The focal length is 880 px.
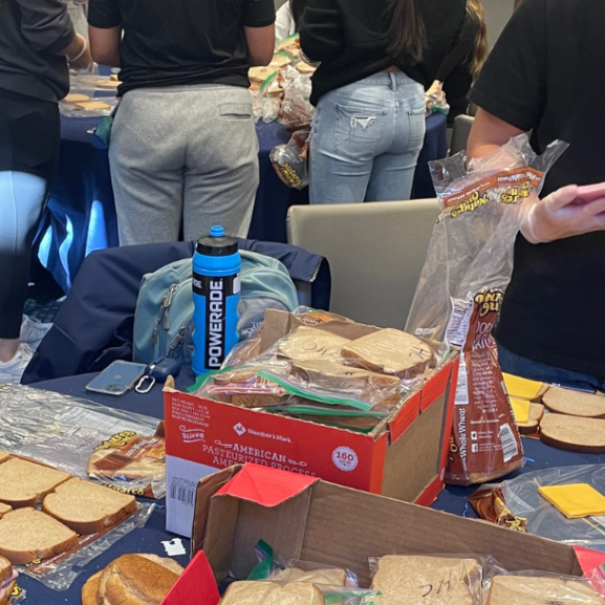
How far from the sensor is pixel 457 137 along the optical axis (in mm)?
3534

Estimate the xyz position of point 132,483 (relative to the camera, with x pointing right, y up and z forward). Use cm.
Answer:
(-23, -24, 117)

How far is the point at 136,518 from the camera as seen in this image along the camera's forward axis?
1112 millimetres

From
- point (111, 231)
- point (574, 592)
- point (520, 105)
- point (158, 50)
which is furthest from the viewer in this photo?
point (111, 231)

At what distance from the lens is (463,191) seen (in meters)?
1.21

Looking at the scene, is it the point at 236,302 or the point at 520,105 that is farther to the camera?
the point at 520,105

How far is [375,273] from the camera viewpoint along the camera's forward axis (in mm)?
2212

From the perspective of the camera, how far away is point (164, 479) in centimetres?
117

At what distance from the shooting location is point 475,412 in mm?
1203

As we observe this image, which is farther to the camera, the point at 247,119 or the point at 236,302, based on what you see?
the point at 247,119

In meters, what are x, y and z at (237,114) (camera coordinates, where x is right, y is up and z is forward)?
(-0.21, 0.59, 2.76)

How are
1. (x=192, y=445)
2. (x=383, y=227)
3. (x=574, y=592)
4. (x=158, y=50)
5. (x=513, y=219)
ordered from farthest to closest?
1. (x=158, y=50)
2. (x=383, y=227)
3. (x=513, y=219)
4. (x=192, y=445)
5. (x=574, y=592)

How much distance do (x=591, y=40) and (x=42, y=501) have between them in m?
1.13

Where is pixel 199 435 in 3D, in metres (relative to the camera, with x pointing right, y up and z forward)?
(-0.12, -0.15, 1.02)

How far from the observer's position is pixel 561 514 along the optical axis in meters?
1.16

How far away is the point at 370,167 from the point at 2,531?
216cm

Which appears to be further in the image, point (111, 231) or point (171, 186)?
point (111, 231)

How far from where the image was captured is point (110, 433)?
130 centimetres

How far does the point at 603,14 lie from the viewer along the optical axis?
1479 millimetres

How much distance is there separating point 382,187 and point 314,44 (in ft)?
1.89

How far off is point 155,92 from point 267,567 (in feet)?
6.65

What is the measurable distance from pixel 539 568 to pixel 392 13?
212cm

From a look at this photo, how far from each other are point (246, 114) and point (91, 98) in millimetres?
1071
